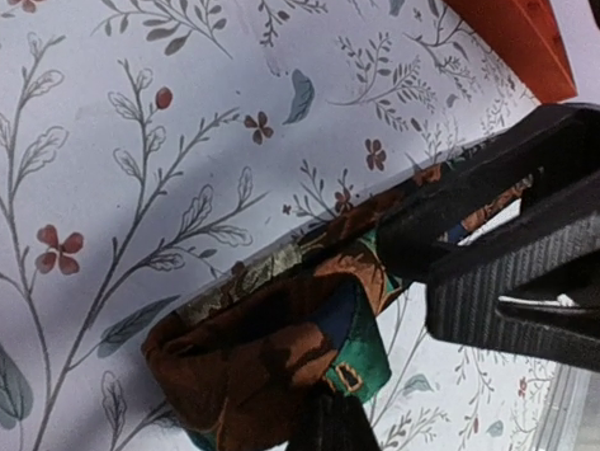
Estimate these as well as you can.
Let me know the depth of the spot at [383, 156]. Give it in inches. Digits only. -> 8.1
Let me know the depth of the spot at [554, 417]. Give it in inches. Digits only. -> 13.4
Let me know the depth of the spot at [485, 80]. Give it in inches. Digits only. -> 12.9
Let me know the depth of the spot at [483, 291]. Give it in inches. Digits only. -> 3.1
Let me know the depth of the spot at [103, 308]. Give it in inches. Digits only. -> 4.3
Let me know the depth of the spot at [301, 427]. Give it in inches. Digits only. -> 3.1
